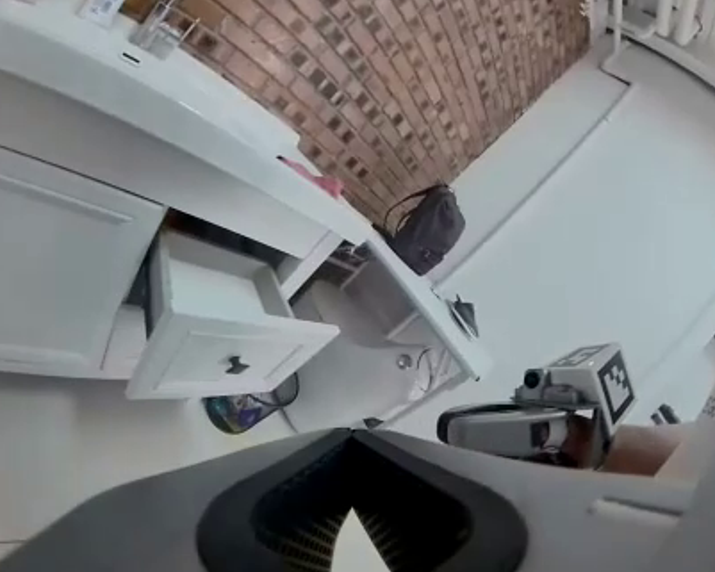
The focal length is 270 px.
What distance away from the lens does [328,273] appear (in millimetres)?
1456

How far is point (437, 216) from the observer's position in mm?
1020

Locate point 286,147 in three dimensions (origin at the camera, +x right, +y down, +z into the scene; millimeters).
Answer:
(-226, -451, 798)

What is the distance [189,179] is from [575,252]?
1.63 m

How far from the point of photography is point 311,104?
2.662 ft

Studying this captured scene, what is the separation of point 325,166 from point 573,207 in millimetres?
1338

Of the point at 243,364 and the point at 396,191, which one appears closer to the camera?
the point at 243,364

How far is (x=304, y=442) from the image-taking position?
9.0 centimetres

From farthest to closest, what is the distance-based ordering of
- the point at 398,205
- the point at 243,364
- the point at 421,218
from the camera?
the point at 398,205 → the point at 421,218 → the point at 243,364

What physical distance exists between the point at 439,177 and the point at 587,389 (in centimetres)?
154.4

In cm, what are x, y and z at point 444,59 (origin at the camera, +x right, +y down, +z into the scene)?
(37.3, -95.4, 92.2)

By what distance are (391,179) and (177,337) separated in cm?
124.9

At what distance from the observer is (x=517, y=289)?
1.30 m

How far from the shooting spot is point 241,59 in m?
0.60

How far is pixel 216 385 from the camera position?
16.44 inches

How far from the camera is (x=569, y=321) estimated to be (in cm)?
115.0

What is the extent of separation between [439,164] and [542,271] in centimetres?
80.7

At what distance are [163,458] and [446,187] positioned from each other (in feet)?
4.52

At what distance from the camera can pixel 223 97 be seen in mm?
604

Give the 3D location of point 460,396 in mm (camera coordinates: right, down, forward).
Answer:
(544, 574, 1296)

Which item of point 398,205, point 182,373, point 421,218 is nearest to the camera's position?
point 182,373

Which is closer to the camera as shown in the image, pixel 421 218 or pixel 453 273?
pixel 421 218
